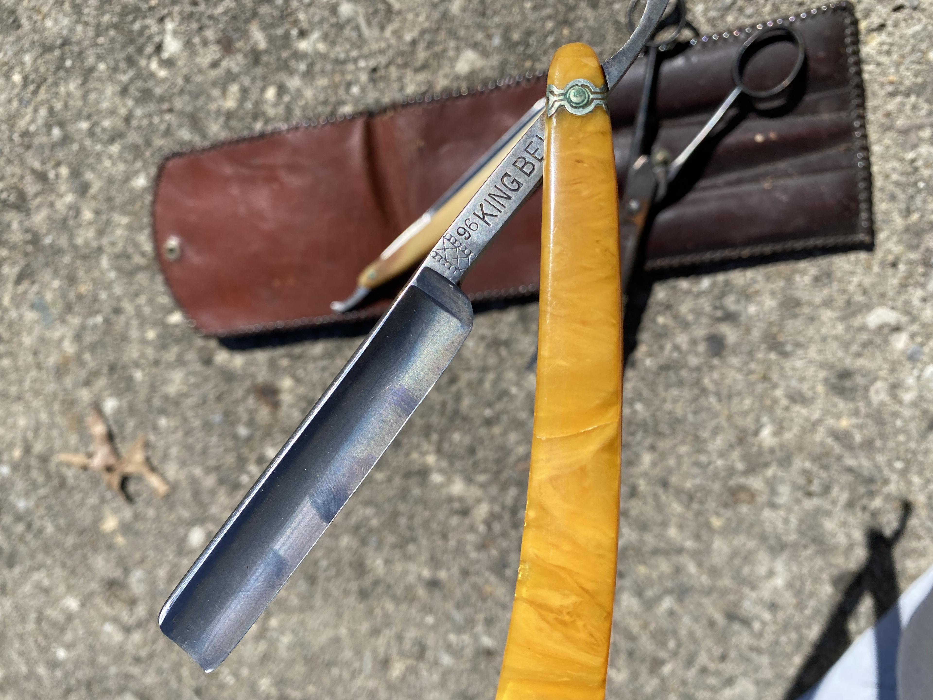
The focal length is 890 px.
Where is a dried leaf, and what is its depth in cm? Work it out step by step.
Location: (114, 460)
Edge pixels: (63, 453), (170, 490)
Apparent size = √((170 - 63)² + (490 - 453)²) = 113 px
True size ≈ 6.3 cm
Depth = focal length · true size / apparent size = 890 · 6.3 / 113 = 49.6 cm
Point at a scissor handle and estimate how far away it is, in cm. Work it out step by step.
Location: (760, 44)
Edge pixels: (739, 89), (796, 30)
Apparent size = √((796 - 739)² + (89 - 30)²) = 82 px
True size ≈ 3.6 cm
Depth = focal length · true size / apparent size = 890 · 3.6 / 82 = 39.1 cm
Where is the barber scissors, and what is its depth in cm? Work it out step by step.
Location: (658, 160)
Edge pixels: (624, 283), (764, 28)
Apparent size = √((764 - 624)² + (283 - 28)²) = 291 px
True size ≈ 13.1 cm
Depth = focal length · true size / apparent size = 890 · 13.1 / 291 = 40.1 cm
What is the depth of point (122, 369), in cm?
49.3
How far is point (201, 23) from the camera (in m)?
0.46
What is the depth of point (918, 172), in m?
0.41
